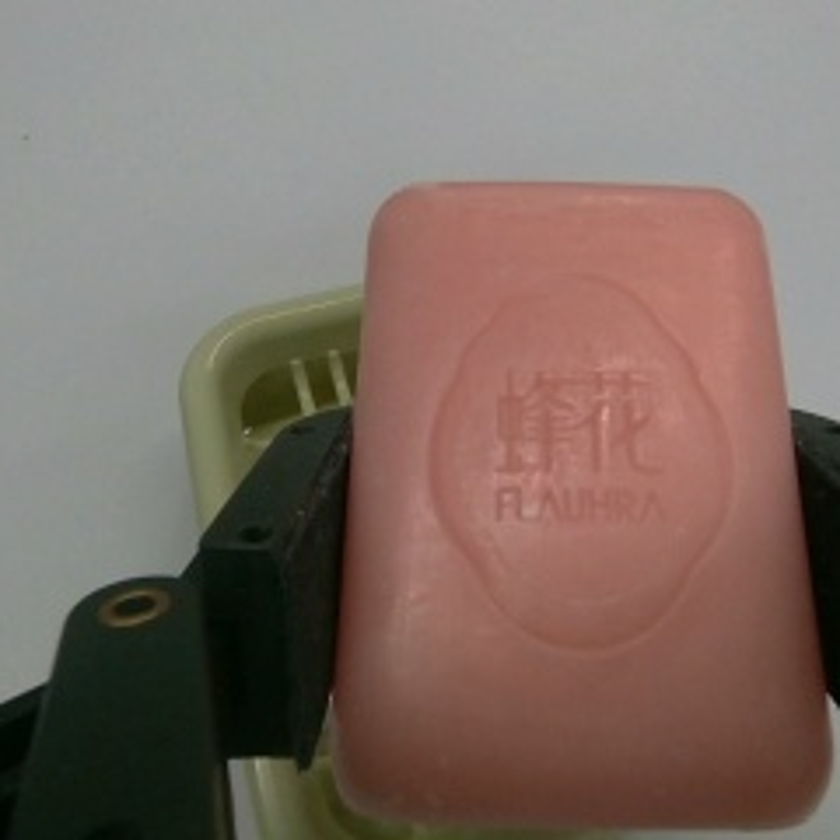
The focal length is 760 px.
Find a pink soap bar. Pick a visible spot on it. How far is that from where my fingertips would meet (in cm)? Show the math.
Where the fingertips would meet: at (544, 470), depth: about 11.4 cm
Pink soap bar: at (579, 684), depth: about 7.5 cm
Forward = object depth - fingertip depth = 7.5 - 11.4 = -3.9 cm
Right of the fingertips: about 0.0 cm
Down from the fingertips: about 1.9 cm
Distance = sqrt(forward^2 + right^2 + down^2) = sqrt((-3.9)^2 + 0.0^2 + 1.9^2) = 4.3 cm
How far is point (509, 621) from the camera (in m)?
0.08
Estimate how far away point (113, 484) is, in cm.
18.1
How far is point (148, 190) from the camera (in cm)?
22.3
